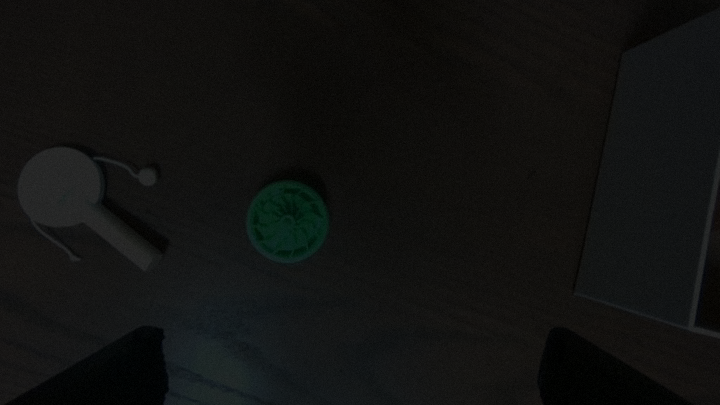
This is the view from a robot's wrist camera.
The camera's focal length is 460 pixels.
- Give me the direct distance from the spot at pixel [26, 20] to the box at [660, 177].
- ~41.6 centimeters
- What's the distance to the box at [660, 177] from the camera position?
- ~28.3 centimeters
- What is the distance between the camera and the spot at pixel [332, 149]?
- ~31.5 centimeters
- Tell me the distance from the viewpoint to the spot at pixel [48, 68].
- ~28.9 centimeters
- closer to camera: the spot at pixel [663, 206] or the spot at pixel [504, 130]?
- the spot at pixel [663, 206]
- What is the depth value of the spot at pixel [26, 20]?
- ~28.7 centimeters
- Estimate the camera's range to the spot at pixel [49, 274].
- ~28.9 centimeters
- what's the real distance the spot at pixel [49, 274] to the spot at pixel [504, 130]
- ~32.5 centimeters
